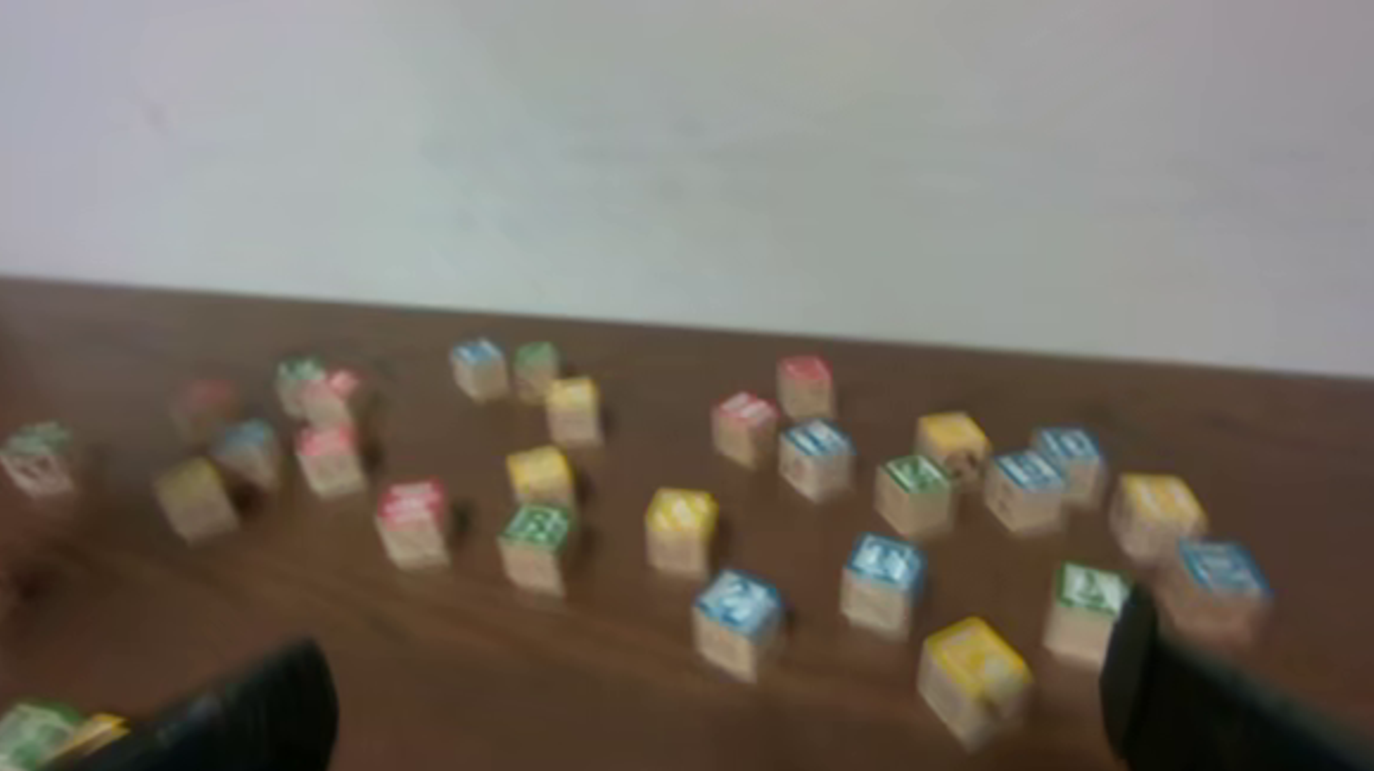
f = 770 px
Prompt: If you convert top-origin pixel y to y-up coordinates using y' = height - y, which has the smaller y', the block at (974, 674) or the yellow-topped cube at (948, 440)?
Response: The block.

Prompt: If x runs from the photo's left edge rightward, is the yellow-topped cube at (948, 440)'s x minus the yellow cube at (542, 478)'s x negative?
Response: No.

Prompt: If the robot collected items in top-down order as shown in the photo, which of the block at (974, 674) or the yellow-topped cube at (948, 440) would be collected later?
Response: The block.

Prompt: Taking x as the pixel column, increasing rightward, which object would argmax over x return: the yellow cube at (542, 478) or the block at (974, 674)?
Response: The block.

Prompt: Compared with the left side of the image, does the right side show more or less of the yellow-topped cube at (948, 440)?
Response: More.

